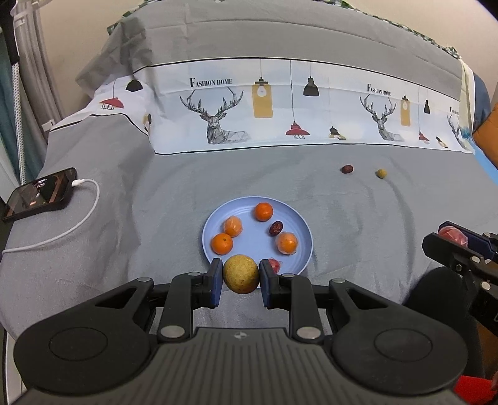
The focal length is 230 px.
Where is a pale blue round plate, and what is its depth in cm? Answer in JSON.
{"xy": [303, 232], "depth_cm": 43.0}
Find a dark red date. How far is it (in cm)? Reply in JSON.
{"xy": [347, 169], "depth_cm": 56.8}
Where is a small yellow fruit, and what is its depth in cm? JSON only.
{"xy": [381, 173], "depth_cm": 56.9}
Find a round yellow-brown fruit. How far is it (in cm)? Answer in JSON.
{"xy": [241, 274], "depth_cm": 13.0}
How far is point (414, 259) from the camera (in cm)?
39.1
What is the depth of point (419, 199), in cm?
51.3
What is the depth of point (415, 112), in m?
0.727
